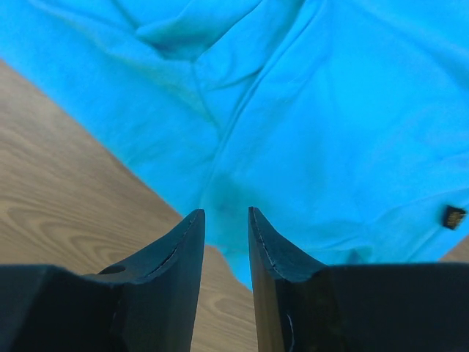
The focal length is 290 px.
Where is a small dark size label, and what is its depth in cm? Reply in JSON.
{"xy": [455, 215], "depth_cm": 20.4}
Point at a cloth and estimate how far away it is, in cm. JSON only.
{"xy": [318, 113], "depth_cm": 17.5}
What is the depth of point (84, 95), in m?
0.155
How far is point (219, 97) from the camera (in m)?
0.165
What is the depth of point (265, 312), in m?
0.077
